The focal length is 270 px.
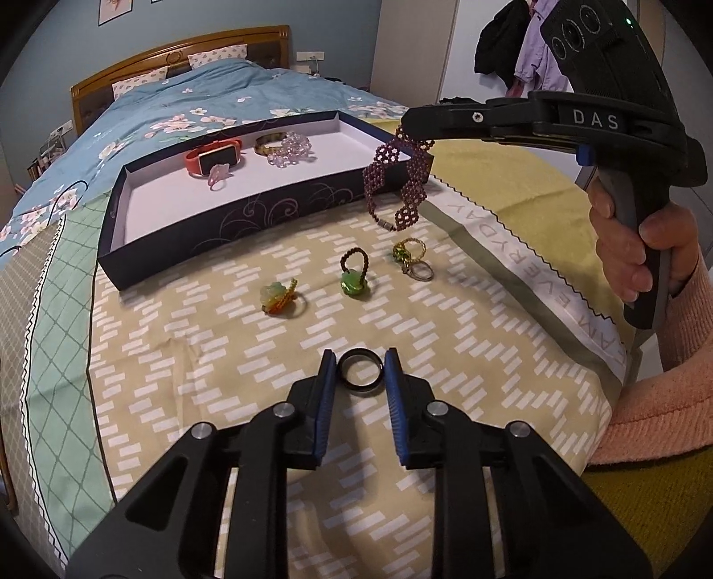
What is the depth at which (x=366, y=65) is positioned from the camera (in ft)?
6.667

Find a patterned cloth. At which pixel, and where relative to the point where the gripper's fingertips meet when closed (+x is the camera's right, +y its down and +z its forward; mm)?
(201, 356), offset (-82, 2, -7)

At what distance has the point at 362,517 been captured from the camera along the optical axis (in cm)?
8.4

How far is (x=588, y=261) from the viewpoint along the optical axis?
0.219 m

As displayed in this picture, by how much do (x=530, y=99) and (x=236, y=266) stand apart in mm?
186

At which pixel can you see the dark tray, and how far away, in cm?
(214, 223), 16.2 cm

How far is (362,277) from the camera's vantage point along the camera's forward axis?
0.157 meters

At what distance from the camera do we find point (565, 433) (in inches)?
4.27

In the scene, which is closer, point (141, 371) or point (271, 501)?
point (271, 501)

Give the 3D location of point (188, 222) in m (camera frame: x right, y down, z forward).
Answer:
(-0.109, -0.042, 0.148)

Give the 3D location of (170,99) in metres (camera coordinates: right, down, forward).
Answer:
(-0.935, -0.933, 0.865)

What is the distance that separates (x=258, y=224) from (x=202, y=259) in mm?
48

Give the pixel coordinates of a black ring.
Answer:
(360,370)

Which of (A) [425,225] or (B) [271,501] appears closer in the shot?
(B) [271,501]

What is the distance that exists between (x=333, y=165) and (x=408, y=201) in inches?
6.15

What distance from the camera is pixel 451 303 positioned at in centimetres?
16.6

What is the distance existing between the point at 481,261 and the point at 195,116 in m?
0.895

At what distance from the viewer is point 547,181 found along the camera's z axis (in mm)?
349

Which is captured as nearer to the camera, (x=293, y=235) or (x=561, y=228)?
(x=293, y=235)

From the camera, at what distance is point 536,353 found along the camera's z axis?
145 millimetres

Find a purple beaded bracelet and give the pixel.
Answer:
(397, 178)
